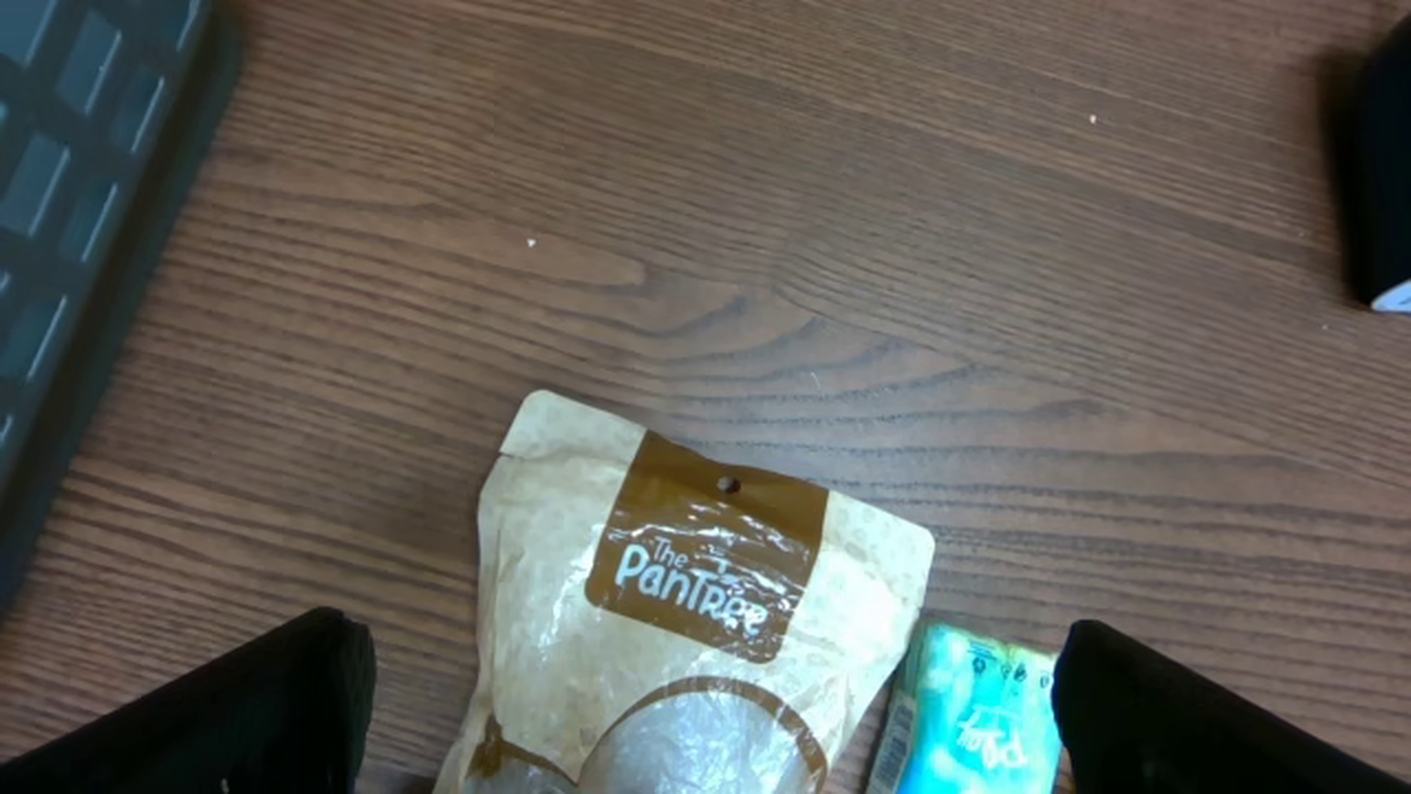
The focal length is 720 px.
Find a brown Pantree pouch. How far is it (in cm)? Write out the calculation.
Location: (702, 587)
Endpoints: (479, 591), (902, 654)
Size in the image = sqrt((902 - 479)^2 + (654 - 591)^2) = 428 px
Actual size: about 14.1 cm
Distance = focal length * actual size / size in the image = 720 * 14.1 / 428 = 23.7 cm
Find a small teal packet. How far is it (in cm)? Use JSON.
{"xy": [973, 742], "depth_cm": 22.9}
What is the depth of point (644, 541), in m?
0.228
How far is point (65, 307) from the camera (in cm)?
20.6
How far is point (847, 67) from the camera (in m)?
0.295
